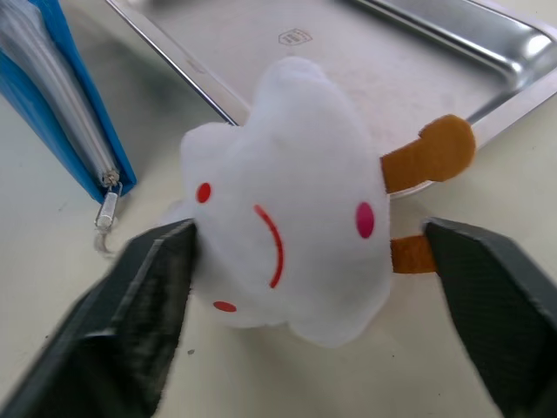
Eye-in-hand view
(1) Say which is more distant from the camera: the small white plush toy near (284, 235) or point (129, 194).
Solution: Point (129, 194)
(2) Report the depth value at point (273, 209). Use millimetres.
Solution: Approx. 84mm
(3) Say whether point (55, 214) sits closer to the lens than point (328, 212) does. Return a boolean.
Solution: False
(4) Tell me the distance between point (130, 167) and the small white plush toy near (284, 235). Use millimetres.
Solution: Approx. 106mm
